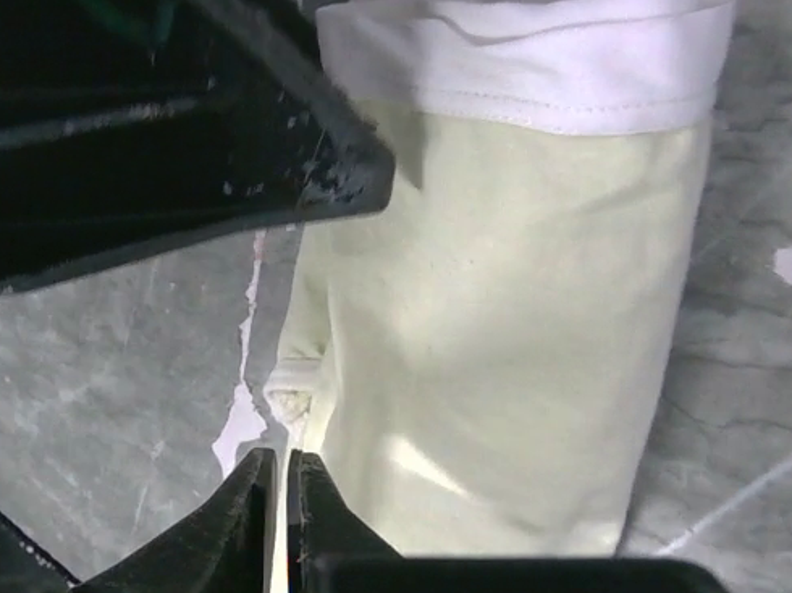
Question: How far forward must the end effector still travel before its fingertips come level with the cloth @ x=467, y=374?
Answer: 0.8 cm.

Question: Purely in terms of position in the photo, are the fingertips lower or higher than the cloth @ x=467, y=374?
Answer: Lower.

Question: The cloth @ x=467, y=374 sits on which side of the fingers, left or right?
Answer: Right.

